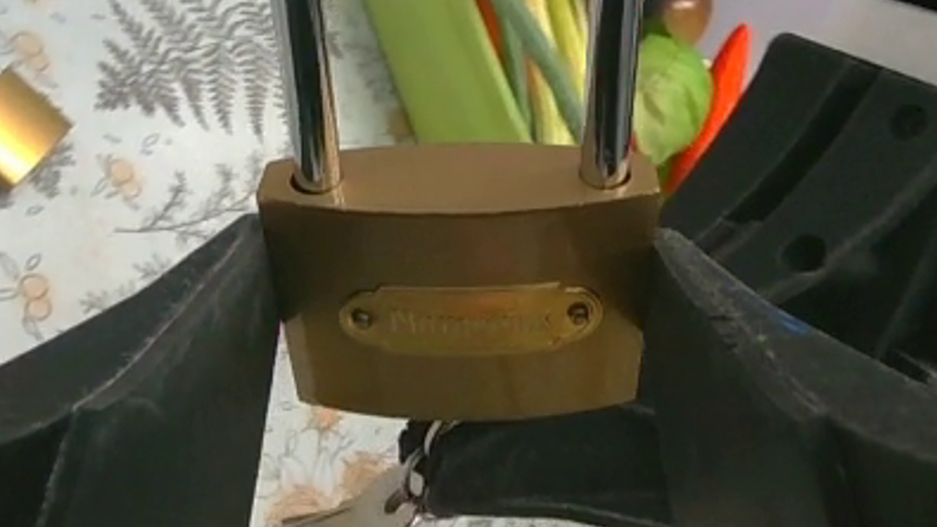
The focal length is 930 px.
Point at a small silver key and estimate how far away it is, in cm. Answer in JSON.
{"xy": [392, 516], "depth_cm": 16.8}
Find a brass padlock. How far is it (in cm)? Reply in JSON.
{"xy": [461, 281], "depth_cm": 13.2}
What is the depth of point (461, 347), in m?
0.137
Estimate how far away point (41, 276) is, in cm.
32.6
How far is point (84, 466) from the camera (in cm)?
7.5
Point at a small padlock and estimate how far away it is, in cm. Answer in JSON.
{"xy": [8, 127], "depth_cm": 32.4}
